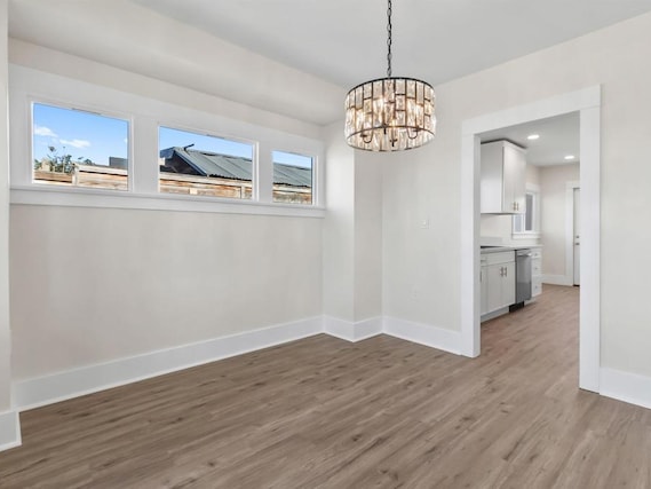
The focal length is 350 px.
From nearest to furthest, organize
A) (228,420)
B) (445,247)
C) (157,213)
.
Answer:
(228,420) < (157,213) < (445,247)

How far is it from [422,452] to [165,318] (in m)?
2.28

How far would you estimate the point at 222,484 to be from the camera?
168 cm

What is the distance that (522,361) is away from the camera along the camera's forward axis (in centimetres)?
324

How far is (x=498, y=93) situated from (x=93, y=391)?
4138 millimetres

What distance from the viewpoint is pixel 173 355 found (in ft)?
10.1

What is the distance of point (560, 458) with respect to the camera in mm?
1832

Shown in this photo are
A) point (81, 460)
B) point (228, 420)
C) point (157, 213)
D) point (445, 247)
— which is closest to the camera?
point (81, 460)

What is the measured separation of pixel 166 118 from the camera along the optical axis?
303 centimetres

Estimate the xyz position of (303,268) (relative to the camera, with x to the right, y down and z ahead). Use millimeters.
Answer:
(-249, 277, 4070)

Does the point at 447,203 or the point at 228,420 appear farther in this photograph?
the point at 447,203

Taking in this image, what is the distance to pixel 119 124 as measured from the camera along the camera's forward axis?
2.85 metres

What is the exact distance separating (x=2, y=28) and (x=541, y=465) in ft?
12.2

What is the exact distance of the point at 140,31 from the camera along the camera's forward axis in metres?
2.46

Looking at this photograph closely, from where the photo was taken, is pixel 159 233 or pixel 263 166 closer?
pixel 159 233

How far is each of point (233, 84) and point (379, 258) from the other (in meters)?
2.38

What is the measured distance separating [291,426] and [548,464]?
55.9 inches

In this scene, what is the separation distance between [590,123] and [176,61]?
10.3 feet

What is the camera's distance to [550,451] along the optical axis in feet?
6.21

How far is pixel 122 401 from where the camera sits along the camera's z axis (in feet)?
8.32

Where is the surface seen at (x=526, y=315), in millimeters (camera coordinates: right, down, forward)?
(2888, 1017, 4985)

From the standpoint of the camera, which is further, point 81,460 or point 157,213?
point 157,213

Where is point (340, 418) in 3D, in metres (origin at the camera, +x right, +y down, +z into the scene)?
(0.10, 1.12, 2.28)
